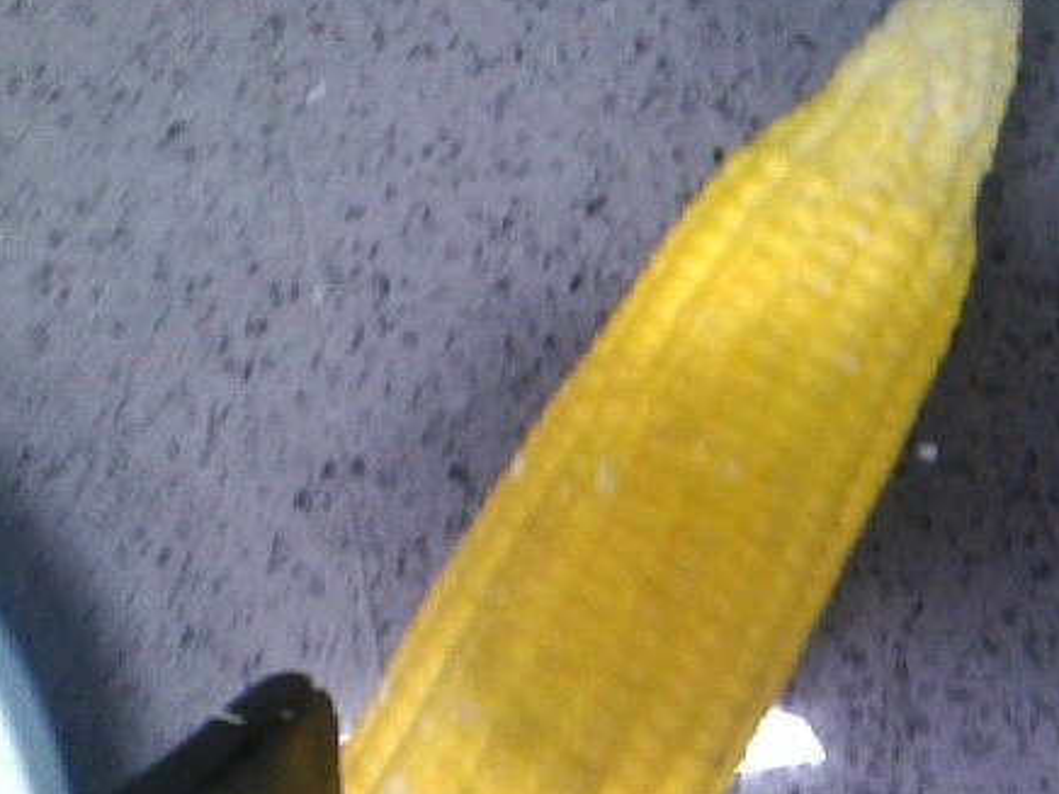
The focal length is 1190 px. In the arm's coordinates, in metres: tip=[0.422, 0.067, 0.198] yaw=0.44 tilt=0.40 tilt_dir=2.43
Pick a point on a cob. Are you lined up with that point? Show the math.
Cob: at (683, 525)
Spot straight below the gripper: (766, 674)
Gap right in the image: about -0.009 m
Gap up in the image: about 0.019 m
Image right, in the arm's axes = (cos(yaw), sin(yaw)) = (cos(0.44), sin(0.44)) = (0.905, 0.426)
Image up, in the arm's axes = (-sin(yaw), cos(yaw)) = (-0.426, 0.905)
Move = gap right * image right + gap up * image up = -0.009 * (0.905, 0.426) + 0.019 * (-0.426, 0.905) = (-0.016, 0.013) m
Goal = tip + move = (0.422, 0.067) + (-0.016, 0.013) = (0.406, 0.080) m
Distance to move = sqrt((-0.016)^2 + 0.013^2) = 0.021 m
Lined up (within 0.02 m)? 0.021 >= 0.02, so no
